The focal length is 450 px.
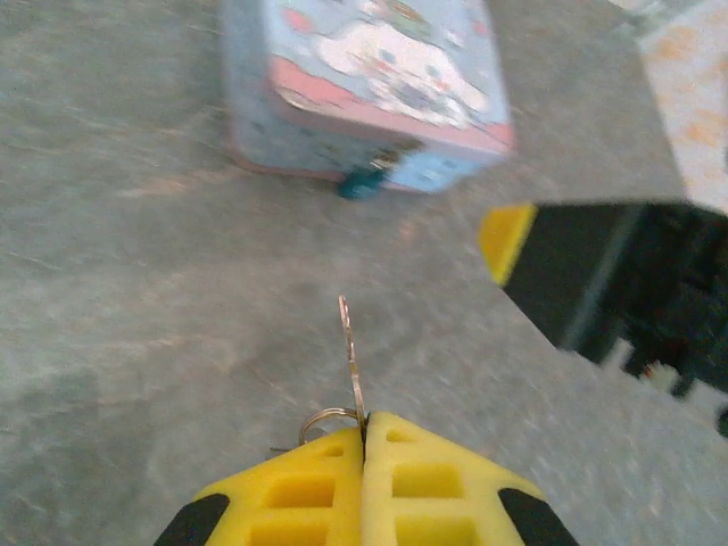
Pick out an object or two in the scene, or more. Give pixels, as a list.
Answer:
- key [350, 353]

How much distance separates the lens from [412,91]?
0.255 meters

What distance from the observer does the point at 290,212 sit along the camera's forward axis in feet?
0.920

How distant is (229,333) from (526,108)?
0.386 meters

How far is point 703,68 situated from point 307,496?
86.4 centimetres

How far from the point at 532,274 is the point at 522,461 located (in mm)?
220

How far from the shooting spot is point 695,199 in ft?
2.248

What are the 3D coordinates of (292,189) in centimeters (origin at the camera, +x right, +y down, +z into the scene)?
(-4.2, -5.4, 28.5)

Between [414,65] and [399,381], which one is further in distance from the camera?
[399,381]

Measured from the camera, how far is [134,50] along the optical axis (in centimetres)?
25.1

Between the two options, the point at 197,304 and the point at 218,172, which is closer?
the point at 197,304

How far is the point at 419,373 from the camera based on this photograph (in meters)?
0.305

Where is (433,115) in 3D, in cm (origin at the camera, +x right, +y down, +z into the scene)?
(4.4, -9.2, 26.0)

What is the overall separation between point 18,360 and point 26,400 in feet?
0.059

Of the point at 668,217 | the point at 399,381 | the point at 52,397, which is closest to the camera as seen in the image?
the point at 668,217

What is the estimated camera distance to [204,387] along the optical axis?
22.8cm

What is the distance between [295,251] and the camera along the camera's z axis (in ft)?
0.903

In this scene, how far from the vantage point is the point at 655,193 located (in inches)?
23.12
